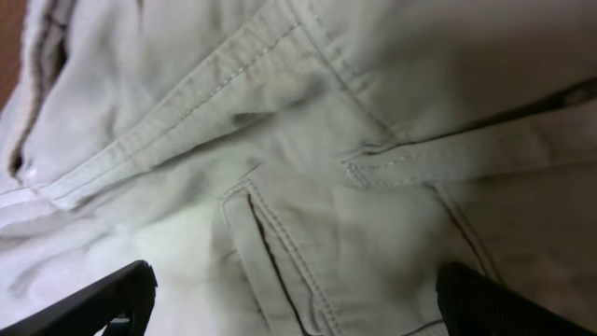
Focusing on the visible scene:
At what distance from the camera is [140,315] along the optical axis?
8.7 cm

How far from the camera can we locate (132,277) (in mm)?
83

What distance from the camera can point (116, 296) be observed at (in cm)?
7.6

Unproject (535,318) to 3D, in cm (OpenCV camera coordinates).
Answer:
(4.7, 3.0, 5.9)

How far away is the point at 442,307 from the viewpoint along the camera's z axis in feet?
0.306

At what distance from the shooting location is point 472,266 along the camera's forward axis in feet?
0.294

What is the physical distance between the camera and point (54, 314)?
0.061m

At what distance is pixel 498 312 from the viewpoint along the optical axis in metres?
0.067

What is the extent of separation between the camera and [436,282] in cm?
9.4

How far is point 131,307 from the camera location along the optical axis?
0.082 metres
